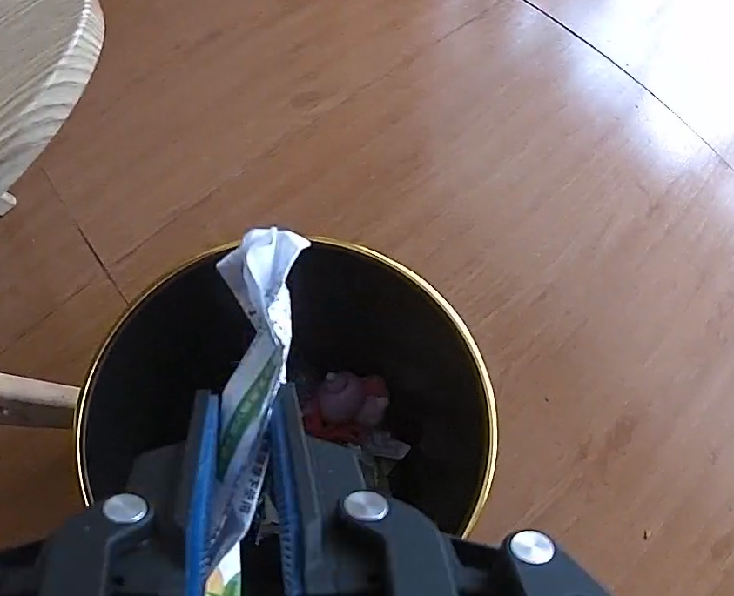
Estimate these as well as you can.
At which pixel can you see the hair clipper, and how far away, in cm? not in view
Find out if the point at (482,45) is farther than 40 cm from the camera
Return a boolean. true
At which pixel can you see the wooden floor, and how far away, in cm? (547,73), 73.2 cm
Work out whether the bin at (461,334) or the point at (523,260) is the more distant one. the point at (523,260)
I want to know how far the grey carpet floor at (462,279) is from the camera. not in view
